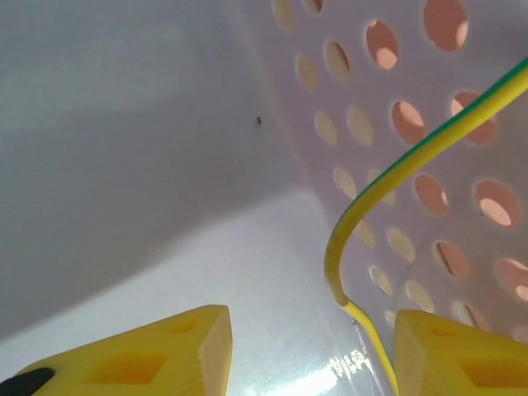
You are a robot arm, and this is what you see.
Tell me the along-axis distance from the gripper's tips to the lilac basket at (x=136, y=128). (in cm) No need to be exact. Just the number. 3
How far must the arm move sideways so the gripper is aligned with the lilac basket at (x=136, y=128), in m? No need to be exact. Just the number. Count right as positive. -0.05
